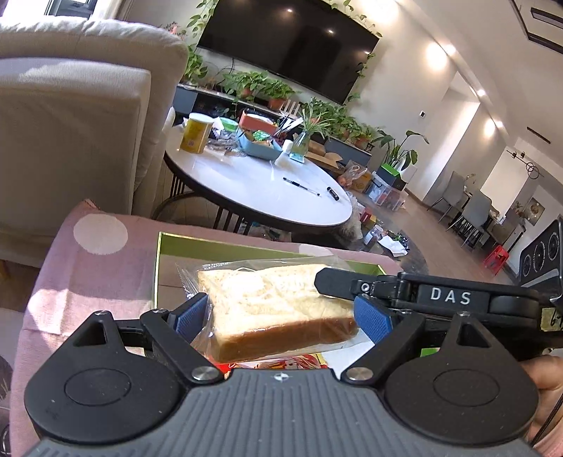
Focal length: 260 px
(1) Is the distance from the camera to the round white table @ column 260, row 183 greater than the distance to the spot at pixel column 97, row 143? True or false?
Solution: true
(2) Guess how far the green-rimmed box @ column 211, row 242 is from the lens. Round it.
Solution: 22 centimetres
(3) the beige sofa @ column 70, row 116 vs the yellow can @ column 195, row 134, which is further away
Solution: the yellow can
